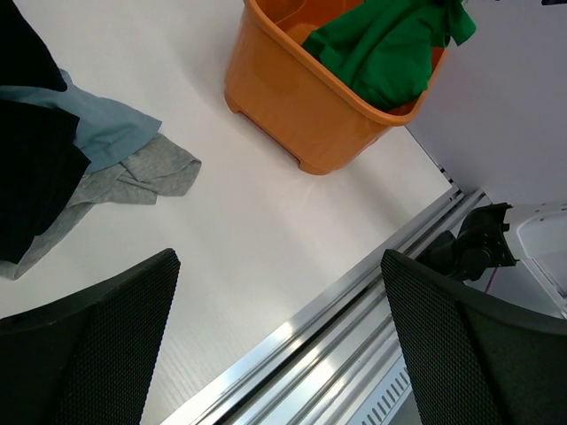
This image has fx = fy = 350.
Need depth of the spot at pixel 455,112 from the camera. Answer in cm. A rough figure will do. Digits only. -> 74
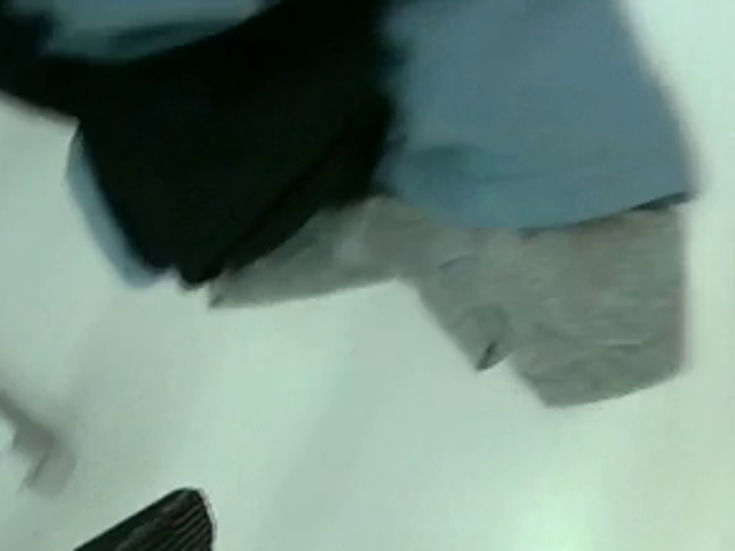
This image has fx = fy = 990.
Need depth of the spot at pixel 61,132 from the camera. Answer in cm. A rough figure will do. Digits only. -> 61
